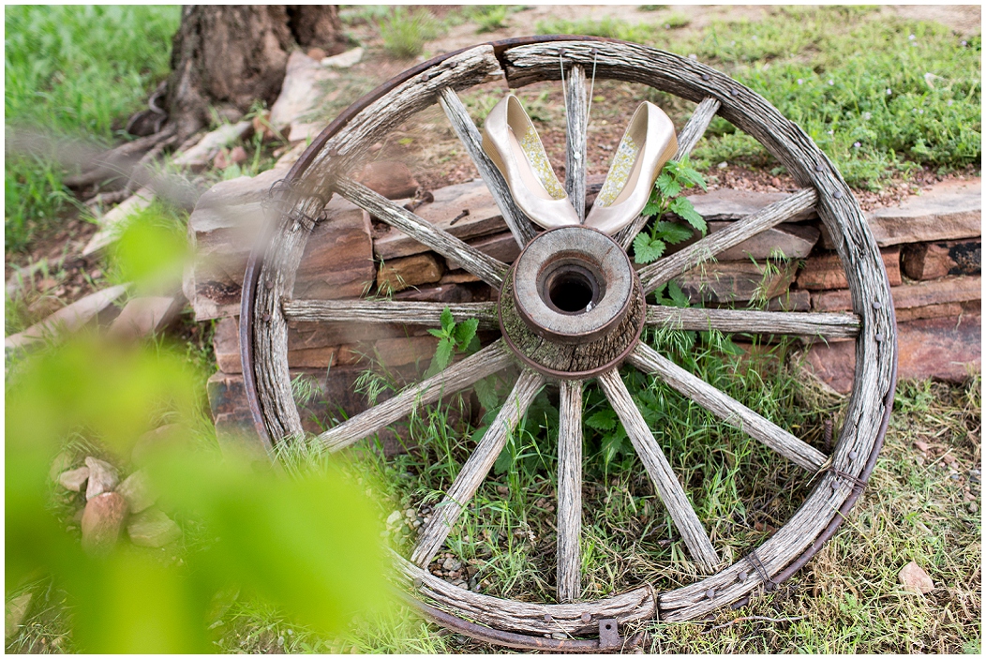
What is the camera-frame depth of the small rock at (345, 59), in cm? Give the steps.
Opposite edges: (321, 64), (364, 50)
Real span across the view ≈ 27.4 cm
Span in the image = √((364 − 321)² + (64 − 50)²) = 45 px
Focal length ≈ 660 px
Depth = focal length × real span / span in the image = 660 × 27.4 / 45 = 401.9 cm
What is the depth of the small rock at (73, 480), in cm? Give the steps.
Opposite edges: (58, 478), (88, 478)
Real span across the view ≈ 11.2 cm
Span in the image = 88 − 58 = 30 px
Depth = focal length × real span / span in the image = 660 × 11.2 / 30 = 246.4 cm
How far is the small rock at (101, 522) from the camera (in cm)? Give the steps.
Opposite edges: (113, 491), (92, 553)
Real span across the view ≈ 22.2 cm
Span in the image = √((113 − 92)² + (553 − 491)²) = 65 px
Depth = focal length × real span / span in the image = 660 × 22.2 / 65 = 225.4 cm
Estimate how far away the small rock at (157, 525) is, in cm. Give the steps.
Opposite edges: (126, 528), (180, 529)
Real span across the view ≈ 18.8 cm
Span in the image = √((180 − 126)² + (529 − 528)²) = 54 px
Depth = focal length × real span / span in the image = 660 × 18.8 / 54 = 229.8 cm
